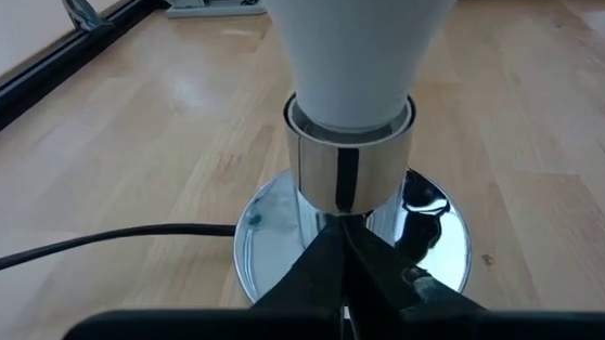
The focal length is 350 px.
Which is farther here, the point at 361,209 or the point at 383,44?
the point at 361,209

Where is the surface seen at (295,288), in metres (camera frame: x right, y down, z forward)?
(-0.001, 0.022, 0.064)

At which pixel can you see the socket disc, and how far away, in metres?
(274, 222), 0.156 metres

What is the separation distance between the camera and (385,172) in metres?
0.094

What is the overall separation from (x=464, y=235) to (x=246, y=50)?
0.265 m

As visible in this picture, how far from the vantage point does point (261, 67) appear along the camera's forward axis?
304 millimetres

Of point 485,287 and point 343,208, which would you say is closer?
point 343,208

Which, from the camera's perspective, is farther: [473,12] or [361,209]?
[473,12]

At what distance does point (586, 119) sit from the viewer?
0.214 meters

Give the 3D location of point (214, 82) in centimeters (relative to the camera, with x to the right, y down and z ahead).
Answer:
(-7.3, -7.2, 29.1)

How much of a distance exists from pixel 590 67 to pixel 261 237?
0.280 metres

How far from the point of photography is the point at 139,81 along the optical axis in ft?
0.997

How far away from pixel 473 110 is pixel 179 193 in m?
0.194

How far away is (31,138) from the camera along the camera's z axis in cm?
25.3

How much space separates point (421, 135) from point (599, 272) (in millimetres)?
111

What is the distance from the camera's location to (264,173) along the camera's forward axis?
204 mm

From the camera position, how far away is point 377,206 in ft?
0.331

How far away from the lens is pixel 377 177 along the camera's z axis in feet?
0.305
